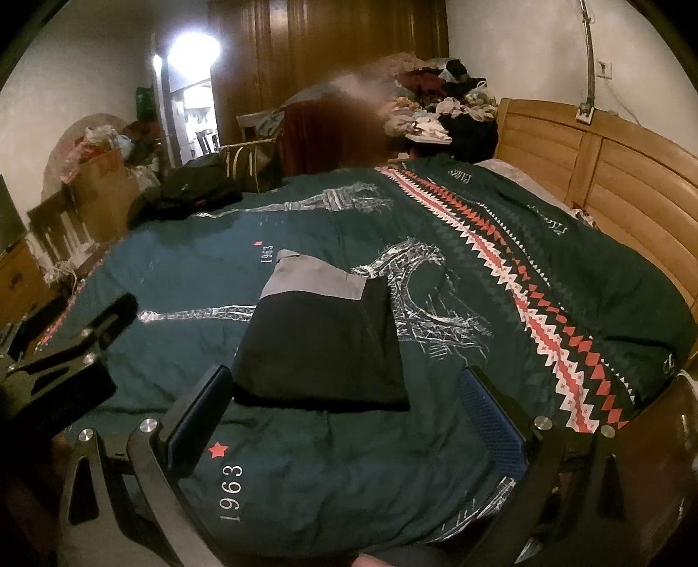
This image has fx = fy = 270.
Of the folded black-and-grey garment at pixel <323, 344> and the bedspread at pixel <349, 471>, which one is farther from the camera?
(a) the folded black-and-grey garment (b) the bedspread
Answer: (a)
The spot at <163, 131> — depth?
(a) 470.0 centimeters (b) 163.9 centimeters (c) 96.8 centimeters (d) 277.6 centimeters
Answer: (b)
From the camera's point of view, which is nearer: the spot at <516, 415> or the spot at <490, 101>?
(a) the spot at <490, 101> (b) the spot at <516, 415>
Answer: (b)
The spot at <290, 396> and the spot at <430, 93>: which one is nearer to the camera?
(a) the spot at <290, 396> (b) the spot at <430, 93>
Answer: (a)
